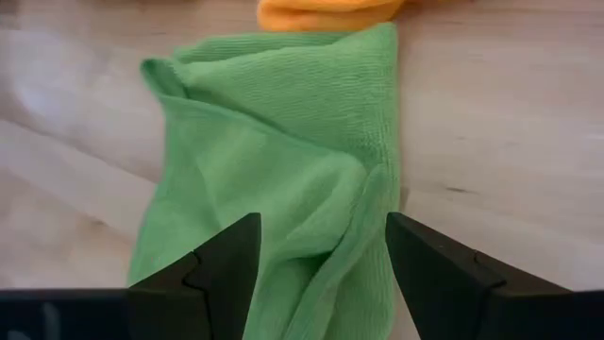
- hand lined up w/ the green towel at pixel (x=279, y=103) to within 2.5 cm? (Y/N)
- N.
- how far sideways is the cloth at pixel (x=284, y=14) from the tool tip
Measure in cm.
- Left: 2.0 cm.
- Is the gripper going to be short of the cloth at pixel (x=284, y=14) even after moving 20 cm in the direction it points? (Y/N)
- N.
- Tell me the distance from the camera to the green towel. Measure in cm.
- Around 17.3 cm.
- In the wrist camera, up or down from the end effector centerline, how far is the cloth at pixel (x=284, y=14), in cm?
- Up: 7.9 cm.
